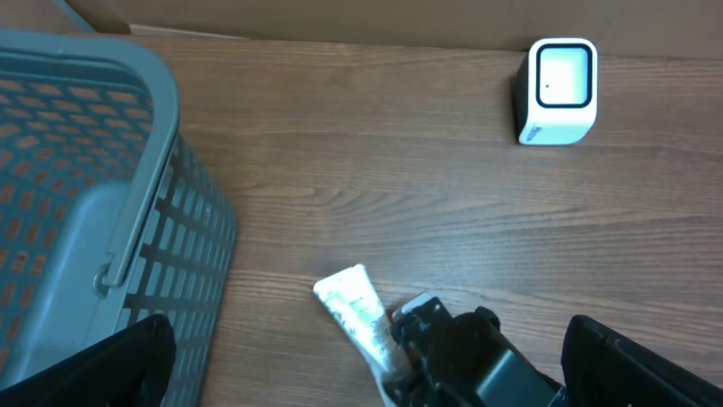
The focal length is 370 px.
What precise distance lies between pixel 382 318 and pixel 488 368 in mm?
218

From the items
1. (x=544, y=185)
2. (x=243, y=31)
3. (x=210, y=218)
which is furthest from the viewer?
(x=243, y=31)

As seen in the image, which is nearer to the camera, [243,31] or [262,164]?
[262,164]

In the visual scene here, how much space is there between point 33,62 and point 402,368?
445 millimetres

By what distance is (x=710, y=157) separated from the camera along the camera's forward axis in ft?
1.717

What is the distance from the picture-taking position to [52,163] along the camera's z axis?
0.450m

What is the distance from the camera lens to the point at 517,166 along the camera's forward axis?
0.532 meters

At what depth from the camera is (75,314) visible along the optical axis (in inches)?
19.09

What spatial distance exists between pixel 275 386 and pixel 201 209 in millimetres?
246

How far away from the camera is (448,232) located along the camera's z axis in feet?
1.663

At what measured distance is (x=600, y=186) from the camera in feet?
1.697

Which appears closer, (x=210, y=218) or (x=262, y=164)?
(x=210, y=218)

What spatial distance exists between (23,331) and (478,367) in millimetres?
553

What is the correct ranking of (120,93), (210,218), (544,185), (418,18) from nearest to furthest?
(120,93) → (210,218) → (544,185) → (418,18)

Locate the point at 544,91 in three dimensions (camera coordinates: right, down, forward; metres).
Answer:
(0.243, -0.149, 0.489)

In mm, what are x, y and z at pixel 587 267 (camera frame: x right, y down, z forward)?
(296, 84, 483)

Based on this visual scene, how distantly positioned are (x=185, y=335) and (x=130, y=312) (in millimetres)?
118

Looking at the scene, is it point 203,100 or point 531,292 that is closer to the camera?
point 531,292

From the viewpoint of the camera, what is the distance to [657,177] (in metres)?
0.518

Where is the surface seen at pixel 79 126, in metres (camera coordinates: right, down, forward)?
(-0.293, -0.080, 0.384)

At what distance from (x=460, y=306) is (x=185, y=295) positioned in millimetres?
322

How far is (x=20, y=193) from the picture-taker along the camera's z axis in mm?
432

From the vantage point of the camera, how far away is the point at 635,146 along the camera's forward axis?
21.03 inches
